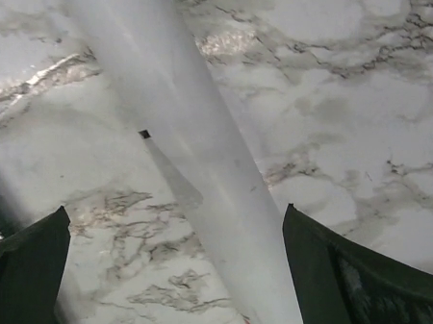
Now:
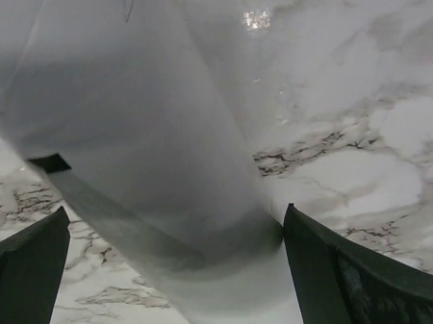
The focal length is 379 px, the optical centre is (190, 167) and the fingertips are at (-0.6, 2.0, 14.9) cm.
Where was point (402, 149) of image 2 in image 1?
[334, 176]
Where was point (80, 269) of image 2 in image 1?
[134, 266]
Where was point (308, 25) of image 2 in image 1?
[263, 102]
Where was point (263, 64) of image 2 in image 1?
[244, 123]
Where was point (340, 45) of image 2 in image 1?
[281, 113]
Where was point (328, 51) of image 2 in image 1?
[276, 116]
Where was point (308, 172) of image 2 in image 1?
[279, 191]
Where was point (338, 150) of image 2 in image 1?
[294, 175]
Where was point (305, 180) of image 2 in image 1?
[278, 196]
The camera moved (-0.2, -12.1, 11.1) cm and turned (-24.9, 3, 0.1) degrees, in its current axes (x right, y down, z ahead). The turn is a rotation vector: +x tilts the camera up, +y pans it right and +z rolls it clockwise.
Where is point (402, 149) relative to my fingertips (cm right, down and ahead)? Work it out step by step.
Match in image 1: (334, 176)
Lens distortion: small
With the camera's turn undone = (334, 176) rotated by (24.9, -3, -0.1) degrees = (323, 3)
Parallax in y = 3 - 149 = -146 px
Pixels from centre = 3 - 167 = -164 px
Depth = (focal length * move down - pixels from centre * move ahead) / parallax = (379 * (-12.1) - (-164) * 11.1) / (-146) = (-4585.9 - (-1820.4)) / (-146) = -2765.5 / (-146) = 18.9 cm
Right of the camera ~ 10.7 cm
Down from the camera ~ -0.9 cm
From the fingertips = (right, down, depth) - fingertips = (10.7, -0.9, 18.9) - (-0.6, 2.0, 14.9) = (11.3, -2.9, 4.0) cm
Between the fingers? no
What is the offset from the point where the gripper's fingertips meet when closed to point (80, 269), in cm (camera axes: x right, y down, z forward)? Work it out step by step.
Match in image 1: (134, 266)
Lens distortion: small
With the camera's turn undone = (134, 266) rotated by (24.9, -3, -0.1) degrees = (114, 99)
Parallax in y = 99 - 269 = -170 px
Pixels from centre = 99 - 167 = -68 px
Depth = (focal length * move down - pixels from centre * move ahead) / parallax = (379 * (-12.1) - (-68) * 11.1) / (-170) = (-4585.9 - (-754.8)) / (-170) = -3831.1 / (-170) = 22.5 cm
Right of the camera = (x - centre x) * depth / focal length = (80 - 190) * 22.5 / 379 = -6.5 cm
Down from the camera = (y - centre y) * depth / focal length = (269 - 167) * 22.5 / 379 = 6.1 cm
From the fingertips = (right, down, depth) - fingertips = (-6.5, 6.1, 22.5) - (-0.6, 2.0, 14.9) = (-5.9, 4.1, 7.6) cm
Between the fingers? no
